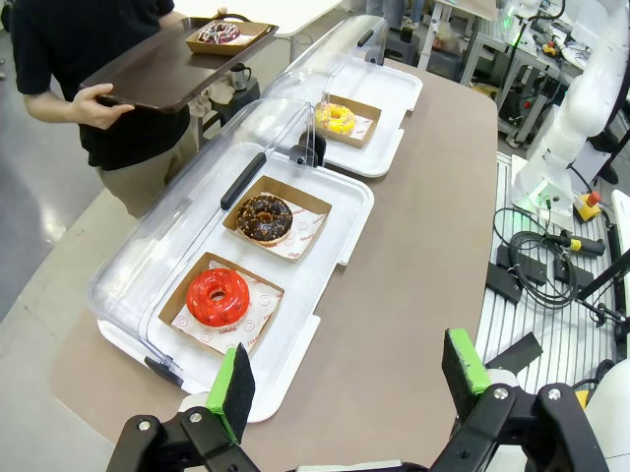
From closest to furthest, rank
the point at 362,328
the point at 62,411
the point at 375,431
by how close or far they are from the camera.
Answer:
1. the point at 375,431
2. the point at 362,328
3. the point at 62,411

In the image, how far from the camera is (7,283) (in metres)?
1.318

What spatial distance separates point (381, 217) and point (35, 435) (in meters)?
1.627

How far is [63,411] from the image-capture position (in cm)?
111.0

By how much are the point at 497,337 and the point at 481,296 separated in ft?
0.631

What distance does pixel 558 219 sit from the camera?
2.856ft

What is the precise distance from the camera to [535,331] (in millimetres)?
695

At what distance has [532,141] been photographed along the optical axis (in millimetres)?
2324

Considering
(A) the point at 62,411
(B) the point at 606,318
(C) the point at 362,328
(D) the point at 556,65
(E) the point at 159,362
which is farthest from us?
(D) the point at 556,65

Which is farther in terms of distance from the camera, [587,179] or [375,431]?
[587,179]

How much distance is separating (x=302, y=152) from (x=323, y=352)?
357mm

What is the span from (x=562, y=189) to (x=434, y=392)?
2.429 ft

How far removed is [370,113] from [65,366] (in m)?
0.802

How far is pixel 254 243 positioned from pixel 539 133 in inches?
94.23

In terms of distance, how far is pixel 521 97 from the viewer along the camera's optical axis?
234.1 cm

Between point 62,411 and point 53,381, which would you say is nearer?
point 53,381

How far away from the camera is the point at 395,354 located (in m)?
0.507

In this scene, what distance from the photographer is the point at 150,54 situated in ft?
2.026

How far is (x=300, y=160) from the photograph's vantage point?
2.124 ft

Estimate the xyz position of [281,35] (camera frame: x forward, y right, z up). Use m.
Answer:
(1.100, -0.113, 0.715)

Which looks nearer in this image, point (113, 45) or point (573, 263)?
point (113, 45)

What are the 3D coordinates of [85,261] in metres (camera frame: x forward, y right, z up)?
(1.494, -1.116, -0.100)

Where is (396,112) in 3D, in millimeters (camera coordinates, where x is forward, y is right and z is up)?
(826, 204, 316)
